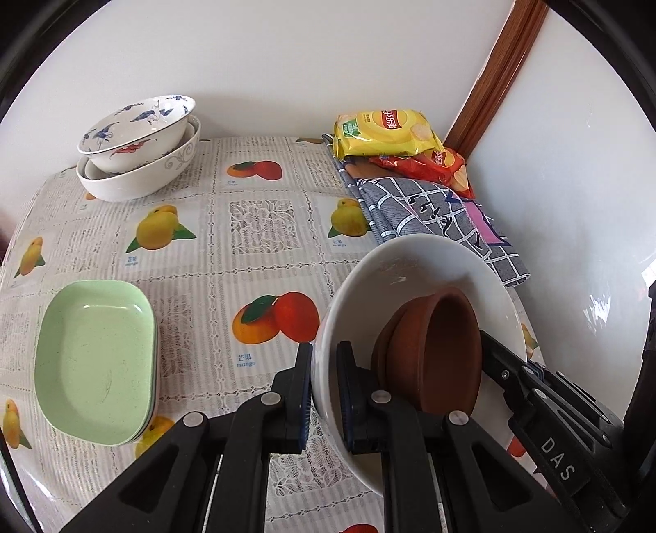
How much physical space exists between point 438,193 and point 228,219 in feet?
0.987

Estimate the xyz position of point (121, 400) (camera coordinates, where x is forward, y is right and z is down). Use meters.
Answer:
(0.145, -0.171, 0.097)

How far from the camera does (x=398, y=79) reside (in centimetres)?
36.8

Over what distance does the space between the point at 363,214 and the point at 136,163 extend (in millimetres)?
310

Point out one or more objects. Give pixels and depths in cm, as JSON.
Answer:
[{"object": "white bowl", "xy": [409, 261], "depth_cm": 11.5}, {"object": "folded grey checked cloth", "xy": [430, 213], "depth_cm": 32.8}, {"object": "fruit-print tablecloth", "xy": [254, 247], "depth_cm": 27.1}]

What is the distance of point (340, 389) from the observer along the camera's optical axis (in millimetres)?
79

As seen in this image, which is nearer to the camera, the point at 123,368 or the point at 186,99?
the point at 123,368

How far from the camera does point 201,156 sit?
335 mm

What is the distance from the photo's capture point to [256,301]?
0.786 ft

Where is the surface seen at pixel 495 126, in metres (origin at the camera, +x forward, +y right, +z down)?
(0.411, 0.416, -0.384)

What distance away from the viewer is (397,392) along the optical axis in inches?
3.36

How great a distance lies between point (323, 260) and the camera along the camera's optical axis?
285 millimetres

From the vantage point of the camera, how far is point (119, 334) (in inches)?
6.72

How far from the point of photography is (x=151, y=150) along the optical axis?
8.50 inches

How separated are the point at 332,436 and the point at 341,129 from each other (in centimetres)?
42.1

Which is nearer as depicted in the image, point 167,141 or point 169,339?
point 169,339

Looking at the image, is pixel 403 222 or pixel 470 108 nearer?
pixel 403 222

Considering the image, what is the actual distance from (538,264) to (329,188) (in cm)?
47.7
